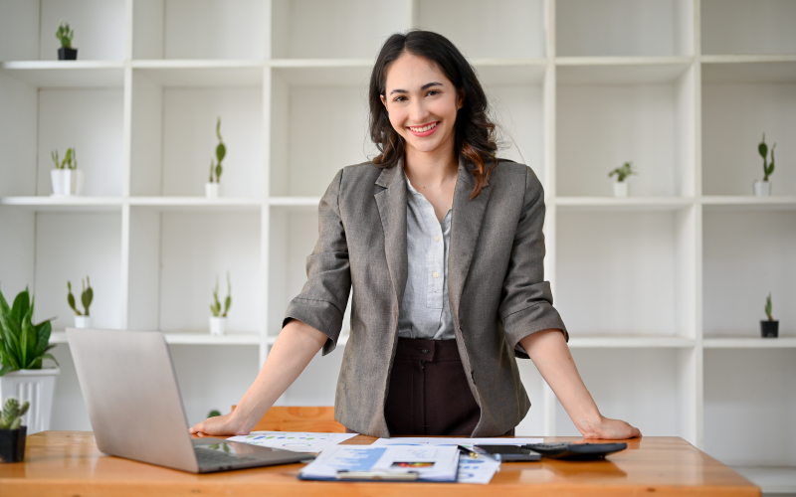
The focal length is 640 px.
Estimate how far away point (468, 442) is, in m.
1.146
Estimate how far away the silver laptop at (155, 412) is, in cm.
96.0
